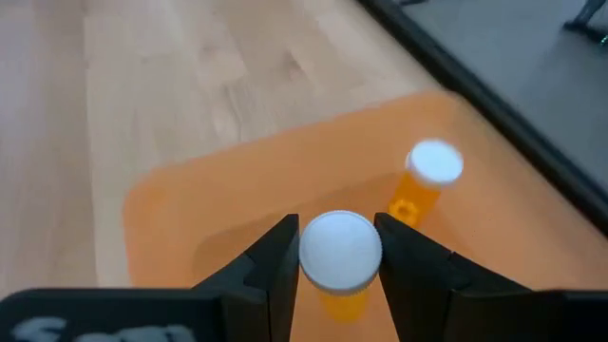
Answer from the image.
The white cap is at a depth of 15 centimetres.
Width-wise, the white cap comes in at 3 centimetres.
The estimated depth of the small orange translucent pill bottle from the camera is 9 centimetres.
